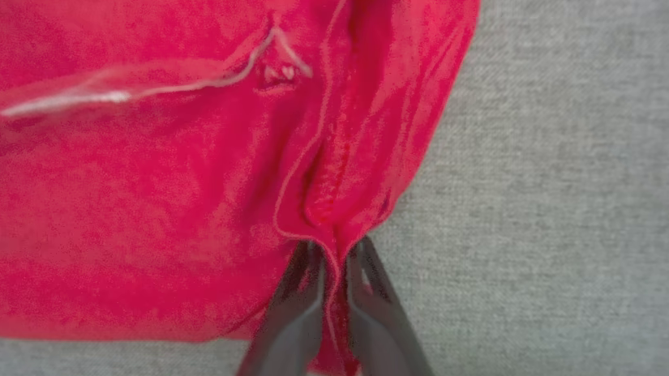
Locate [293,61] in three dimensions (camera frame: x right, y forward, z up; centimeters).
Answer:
(-1.0, 9.2, 2.9)

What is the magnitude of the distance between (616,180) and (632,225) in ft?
0.04

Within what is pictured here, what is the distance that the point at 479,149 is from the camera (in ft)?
0.32

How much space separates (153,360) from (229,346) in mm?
24

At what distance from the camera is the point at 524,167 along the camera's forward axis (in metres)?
0.10

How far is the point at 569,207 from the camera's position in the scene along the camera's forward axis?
3.85 inches

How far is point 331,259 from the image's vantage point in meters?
0.09

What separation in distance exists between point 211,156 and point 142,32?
1.36 inches

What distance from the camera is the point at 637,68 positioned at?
0.09 metres

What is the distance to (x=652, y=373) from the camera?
4.01 inches

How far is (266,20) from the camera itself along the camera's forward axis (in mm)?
93

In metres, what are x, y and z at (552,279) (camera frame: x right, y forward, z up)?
(0.054, 0.100, -0.023)

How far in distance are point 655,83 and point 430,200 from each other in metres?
0.06

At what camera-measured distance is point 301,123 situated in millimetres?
95

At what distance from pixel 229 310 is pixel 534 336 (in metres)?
0.08

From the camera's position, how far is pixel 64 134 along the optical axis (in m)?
0.10

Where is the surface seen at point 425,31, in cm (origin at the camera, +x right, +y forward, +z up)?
(2.1, 9.3, 3.6)

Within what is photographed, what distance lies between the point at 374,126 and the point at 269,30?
0.03 m
